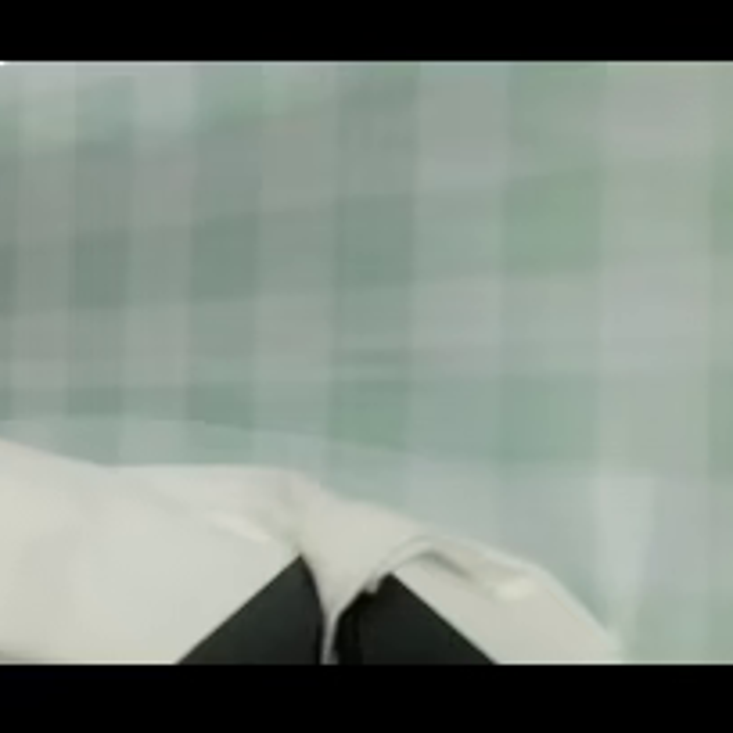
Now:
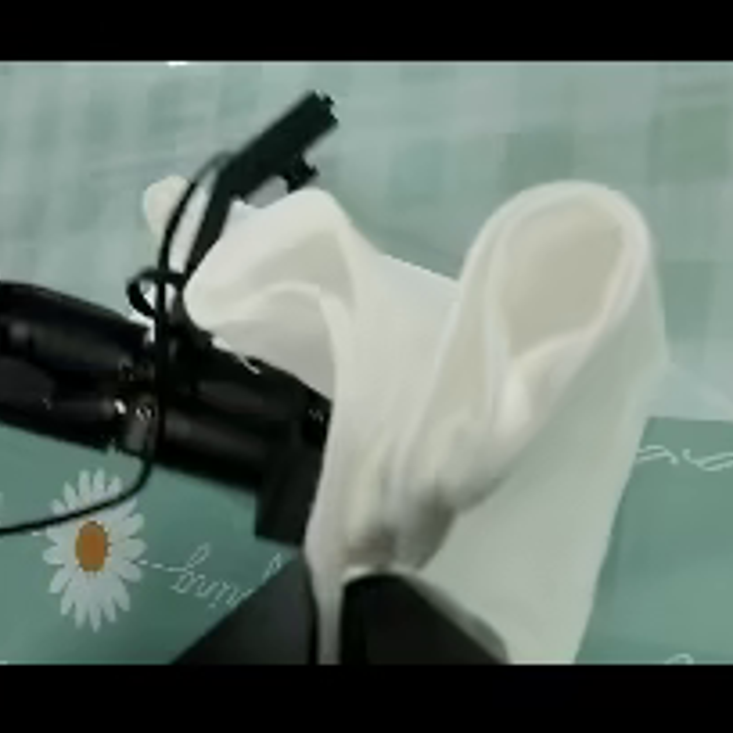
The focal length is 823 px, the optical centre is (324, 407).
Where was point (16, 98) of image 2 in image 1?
out of view
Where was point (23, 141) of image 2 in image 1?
out of view
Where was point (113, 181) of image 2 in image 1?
out of view
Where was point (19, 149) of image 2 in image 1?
out of view
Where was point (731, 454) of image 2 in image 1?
out of view
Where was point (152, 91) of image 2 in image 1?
out of view
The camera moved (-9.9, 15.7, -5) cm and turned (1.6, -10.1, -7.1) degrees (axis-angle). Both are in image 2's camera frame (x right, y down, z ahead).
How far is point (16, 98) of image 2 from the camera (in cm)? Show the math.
Same point in image 1: out of view, so can't triangulate
Depth ≈ 76.6 cm
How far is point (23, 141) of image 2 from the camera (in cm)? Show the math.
Same point in image 1: out of view, so can't triangulate
Depth ≈ 75.3 cm
